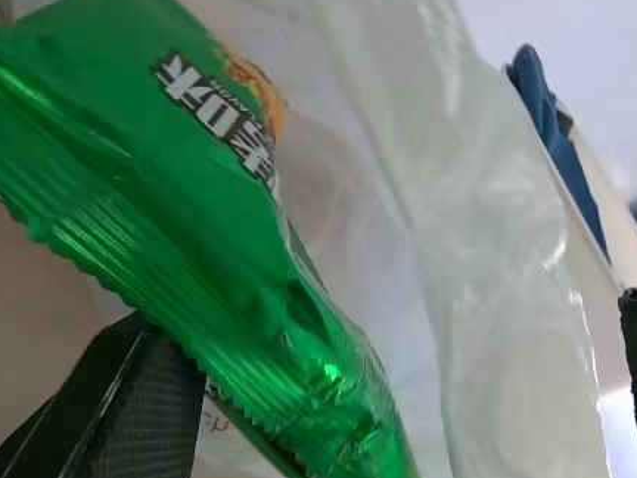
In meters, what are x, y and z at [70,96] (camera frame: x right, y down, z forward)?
(-0.031, -0.018, 0.076)

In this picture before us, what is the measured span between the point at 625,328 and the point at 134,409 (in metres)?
0.079

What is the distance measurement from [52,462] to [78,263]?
26 millimetres

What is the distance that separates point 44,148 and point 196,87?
0.031 meters

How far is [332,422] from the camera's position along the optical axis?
86 mm

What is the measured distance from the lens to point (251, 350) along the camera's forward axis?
0.077 metres

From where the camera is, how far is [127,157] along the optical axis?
0.075 m

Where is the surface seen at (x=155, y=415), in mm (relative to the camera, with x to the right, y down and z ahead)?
(-20, 22, 74)

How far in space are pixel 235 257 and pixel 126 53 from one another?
3.7 cm

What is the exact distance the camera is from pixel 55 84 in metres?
0.076

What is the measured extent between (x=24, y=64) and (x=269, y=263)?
0.128 feet

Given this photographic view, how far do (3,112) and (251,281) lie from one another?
0.035 m

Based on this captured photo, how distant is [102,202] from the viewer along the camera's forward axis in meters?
0.074

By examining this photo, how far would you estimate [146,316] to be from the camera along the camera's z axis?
0.078m

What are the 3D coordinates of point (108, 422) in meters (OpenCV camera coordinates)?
(-0.023, 0.020, 0.064)

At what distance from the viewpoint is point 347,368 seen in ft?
0.288

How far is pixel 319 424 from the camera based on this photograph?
0.084 m

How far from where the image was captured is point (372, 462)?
9.3cm
